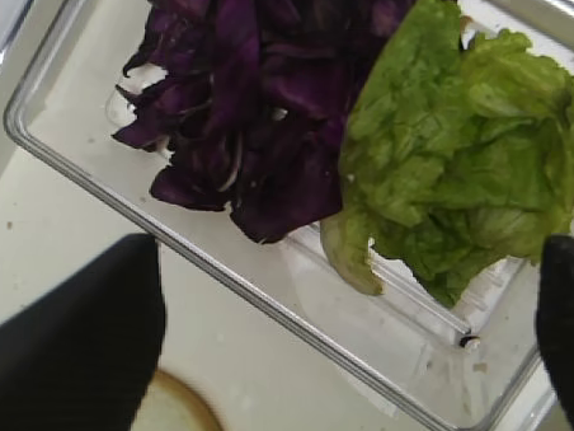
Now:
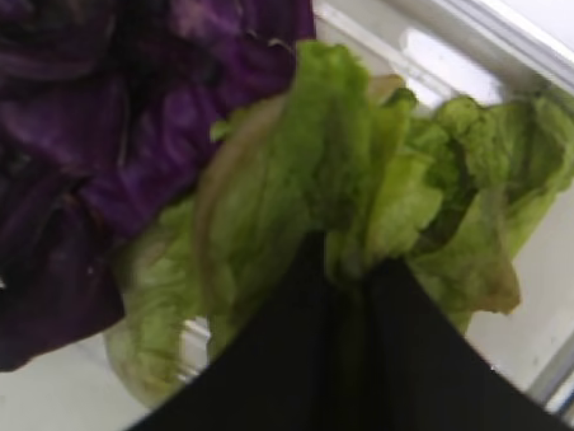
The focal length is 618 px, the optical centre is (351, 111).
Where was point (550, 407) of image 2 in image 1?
on the gripper
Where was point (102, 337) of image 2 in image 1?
[317, 242]
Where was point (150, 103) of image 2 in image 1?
[361, 75]
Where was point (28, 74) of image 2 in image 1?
[298, 55]
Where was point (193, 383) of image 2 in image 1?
on the gripper
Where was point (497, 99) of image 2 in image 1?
out of view
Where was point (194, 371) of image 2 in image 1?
on the gripper
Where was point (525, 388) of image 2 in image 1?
on the gripper
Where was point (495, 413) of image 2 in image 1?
on the gripper
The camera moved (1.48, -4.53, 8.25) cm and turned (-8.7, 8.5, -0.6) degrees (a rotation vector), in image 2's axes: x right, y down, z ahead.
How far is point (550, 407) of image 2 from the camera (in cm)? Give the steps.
Same point in image 1: it moves with the camera, so can't triangulate
Estimated depth ~ 6.6 cm
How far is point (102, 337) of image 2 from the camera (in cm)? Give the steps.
Same point in image 1: (317, 242)
Lens distortion: small
Corrected for the turn = (317, 242) rotated by (8.7, -8.5, 0.6) degrees = (224, 147)
Disparity in y = 147 - 337 = -190 px
Pixels from centre = 147 - 111 = 36 px
Depth = (focal length * move down - pixels from centre * move ahead) / disparity = (618 * (-4.53) - 36 * 8.25) / (-190) = (-2799.54 - 297) / (-190) = -3096.54 / (-190) = 16.3 cm
